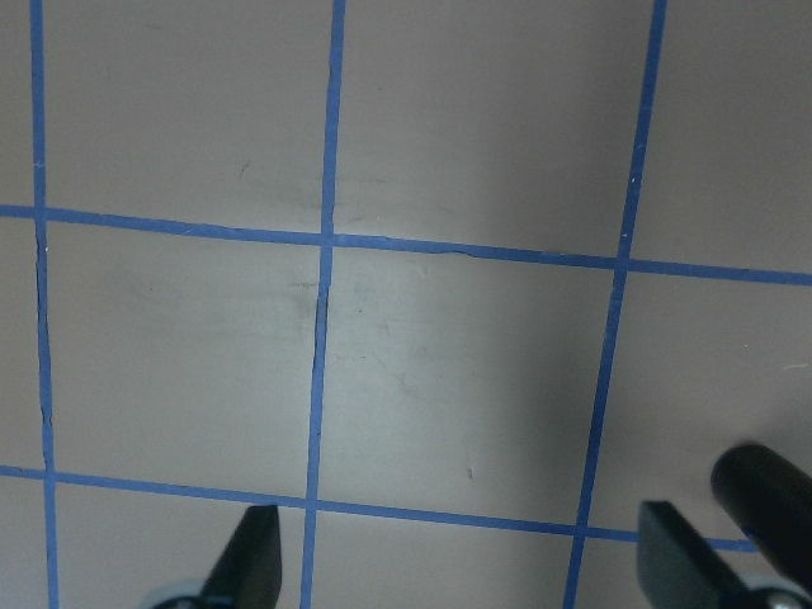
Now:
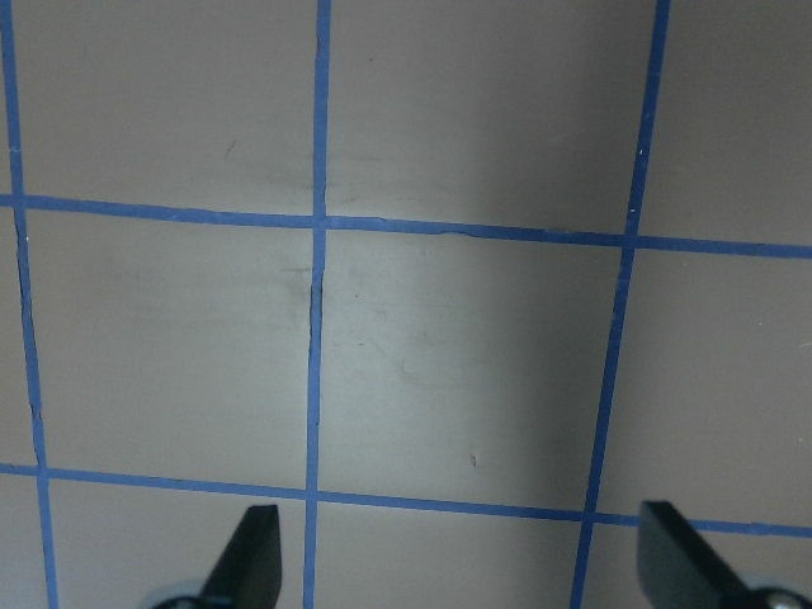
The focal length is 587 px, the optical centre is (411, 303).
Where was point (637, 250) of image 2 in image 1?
[629, 273]
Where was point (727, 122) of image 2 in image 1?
[715, 154]
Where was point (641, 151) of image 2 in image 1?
[633, 179]
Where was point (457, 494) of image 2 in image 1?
[453, 505]
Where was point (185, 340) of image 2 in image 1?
[194, 350]
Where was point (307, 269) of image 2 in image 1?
[314, 284]
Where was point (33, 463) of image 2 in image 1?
[41, 467]
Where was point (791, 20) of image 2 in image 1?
[774, 61]
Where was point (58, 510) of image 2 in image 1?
[64, 514]
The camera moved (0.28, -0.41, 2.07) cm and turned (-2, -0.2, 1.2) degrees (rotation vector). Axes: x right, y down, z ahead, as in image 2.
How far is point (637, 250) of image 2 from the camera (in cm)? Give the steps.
Match in image 1: (629, 273)
Lens distortion: small
With the camera's turn undone = (629, 273) rotated by (2, 0.2, -1.2) degrees = (631, 248)
Shift in x = 631 - 637 = -6 px, too small to triangulate
Depth ≈ 45.3 cm
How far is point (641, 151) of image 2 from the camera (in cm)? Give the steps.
Match in image 1: (633, 179)
Lens distortion: small
With the camera's turn undone = (633, 179) rotated by (2, 0.2, -1.2) degrees = (634, 153)
Shift in x = 634 - 641 = -7 px, too small to triangulate
Depth ≈ 43.6 cm
